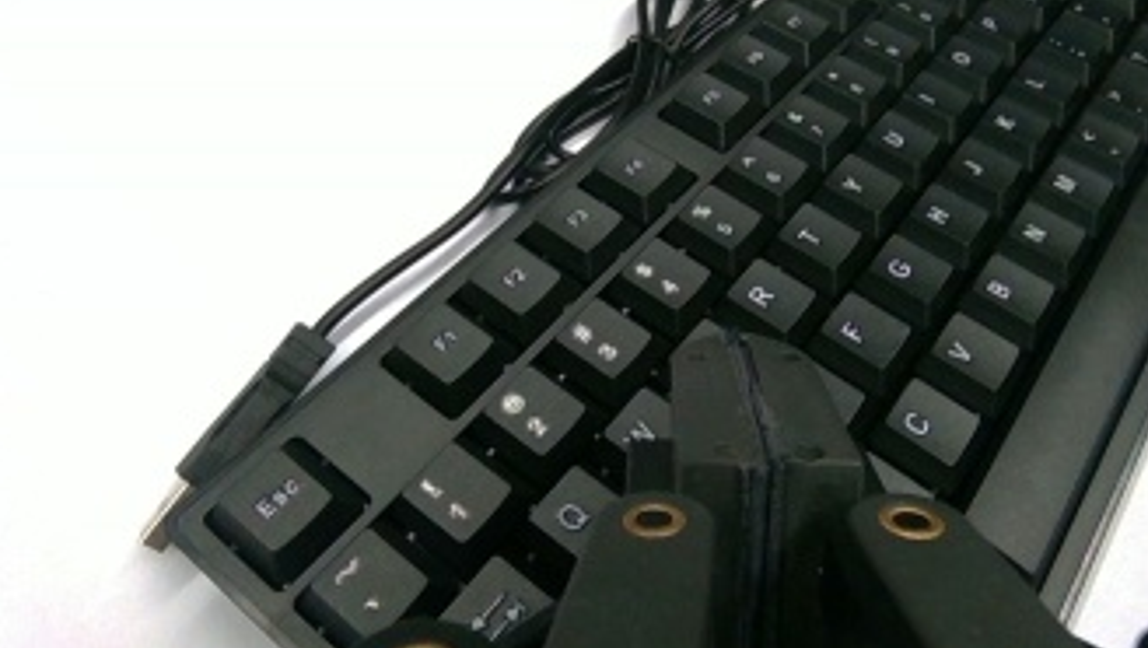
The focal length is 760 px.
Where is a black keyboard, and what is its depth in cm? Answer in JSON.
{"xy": [922, 187], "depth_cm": 17.4}
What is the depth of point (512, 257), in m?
0.15
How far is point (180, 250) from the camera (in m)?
0.18
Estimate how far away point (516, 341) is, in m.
0.15
